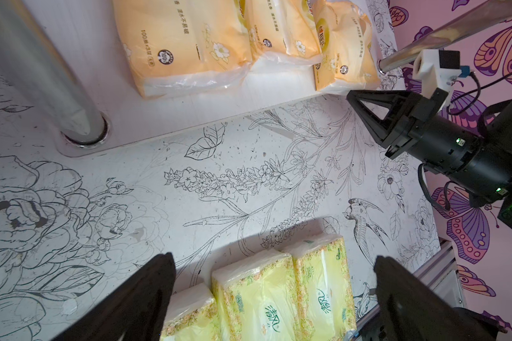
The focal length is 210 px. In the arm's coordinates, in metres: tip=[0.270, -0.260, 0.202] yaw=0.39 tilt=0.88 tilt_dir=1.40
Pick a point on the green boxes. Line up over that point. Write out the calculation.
Green boxes: at (261, 299)
Spot straight below the gripper: (186, 228)
Offset right in the picture ~ 0.082 m
Offset up in the picture ~ -0.075 m
Picture right, in the arm's axes = (cos(yaw), sin(yaw)) = (cos(0.39), sin(0.39)) = (0.925, 0.380)
Picture up, in the arm's axes = (-sin(yaw), cos(yaw)) = (-0.380, 0.925)
Move = offset right * picture right + offset up * picture up = 0.082 * (0.925, 0.380) + (-0.075) * (-0.380, 0.925) = (0.104, -0.038) m
Goal = tip + move = (0.270, -0.260) + (0.104, -0.038) = (0.374, -0.298) m
Distance to move = sqrt(0.104**2 + (-0.038)**2) = 0.111 m
Lined up before the move (within 0.02 m)? 0.111 >= 0.02, so no
